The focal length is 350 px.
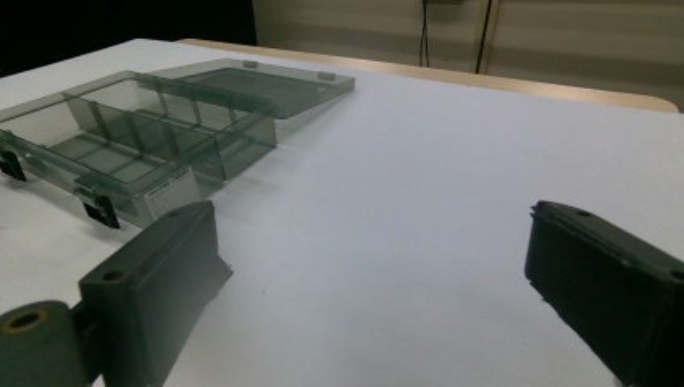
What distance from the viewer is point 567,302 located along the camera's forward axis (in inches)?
3.10

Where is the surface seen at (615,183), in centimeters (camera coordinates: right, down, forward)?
(18.9, -0.7, 24.0)

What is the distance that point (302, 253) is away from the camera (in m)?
0.203

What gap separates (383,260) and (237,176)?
135 mm

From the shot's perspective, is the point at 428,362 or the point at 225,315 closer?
the point at 428,362

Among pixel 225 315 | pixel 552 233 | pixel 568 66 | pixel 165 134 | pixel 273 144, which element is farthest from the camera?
pixel 568 66

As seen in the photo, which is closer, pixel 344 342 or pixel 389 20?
pixel 344 342

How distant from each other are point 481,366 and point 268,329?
9.6 centimetres

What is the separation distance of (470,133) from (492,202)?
0.309 feet

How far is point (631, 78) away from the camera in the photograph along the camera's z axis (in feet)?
4.080

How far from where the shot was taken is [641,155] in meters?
0.264

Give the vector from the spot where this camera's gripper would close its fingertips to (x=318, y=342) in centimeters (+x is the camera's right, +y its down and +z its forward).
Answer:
(-1.9, 6.2, 4.7)

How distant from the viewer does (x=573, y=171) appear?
25.3 centimetres

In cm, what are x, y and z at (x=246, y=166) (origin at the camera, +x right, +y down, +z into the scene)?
(-7.4, -2.0, 27.4)

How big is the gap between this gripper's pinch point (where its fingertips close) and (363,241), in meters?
0.099

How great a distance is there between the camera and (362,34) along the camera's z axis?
1.529 metres

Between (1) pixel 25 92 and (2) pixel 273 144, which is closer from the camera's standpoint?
(2) pixel 273 144

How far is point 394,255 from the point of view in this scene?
198 mm

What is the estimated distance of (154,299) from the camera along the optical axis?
0.209ft

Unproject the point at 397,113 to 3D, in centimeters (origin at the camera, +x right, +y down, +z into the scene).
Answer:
(5.5, -7.7, 34.1)

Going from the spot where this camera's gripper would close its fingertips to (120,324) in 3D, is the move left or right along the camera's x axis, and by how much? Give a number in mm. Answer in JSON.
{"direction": "left", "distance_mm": 46}

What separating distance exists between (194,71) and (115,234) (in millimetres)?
319

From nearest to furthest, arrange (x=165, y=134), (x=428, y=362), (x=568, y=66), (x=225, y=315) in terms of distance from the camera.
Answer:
(x=428, y=362) → (x=225, y=315) → (x=165, y=134) → (x=568, y=66)

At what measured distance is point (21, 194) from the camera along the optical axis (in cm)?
26.1

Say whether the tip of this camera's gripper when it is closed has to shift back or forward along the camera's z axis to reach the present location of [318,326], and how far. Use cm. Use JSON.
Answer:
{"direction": "forward", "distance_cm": 5.3}

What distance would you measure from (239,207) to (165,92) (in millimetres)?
181

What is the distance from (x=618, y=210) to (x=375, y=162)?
162mm
